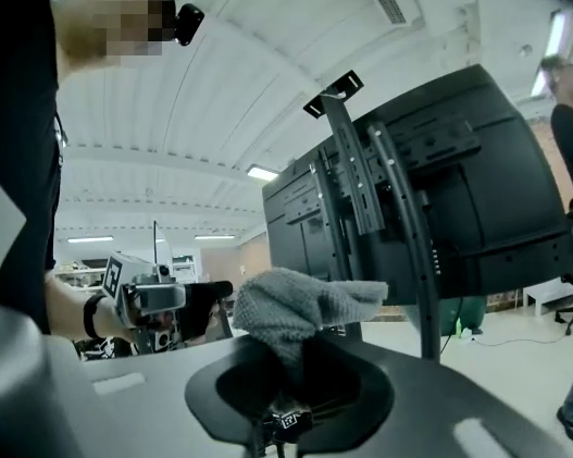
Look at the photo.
sensor-to-point at (399, 118) distance	437 mm
measured depth of the cloth at (297, 298)	87 mm
dist the cloth at (297, 298) to the point at (399, 118)	666 mm
the point at (231, 99) z-depth	1470 mm
the point at (277, 258) camera range	858 mm
distance from camera to the point at (156, 277)	208 mm
the point at (352, 351) distance from lens	63 mm
